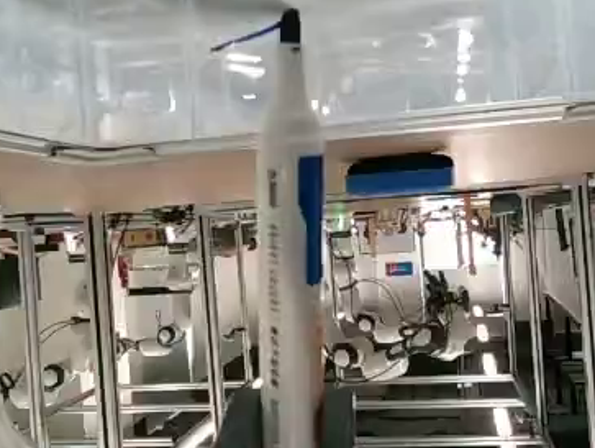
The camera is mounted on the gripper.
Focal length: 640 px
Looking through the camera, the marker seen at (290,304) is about 0.133 m away.
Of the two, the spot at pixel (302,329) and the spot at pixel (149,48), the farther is the spot at pixel (149,48).
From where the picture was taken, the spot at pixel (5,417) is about 0.750 m away.
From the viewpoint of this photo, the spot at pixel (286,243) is 0.132 m away.
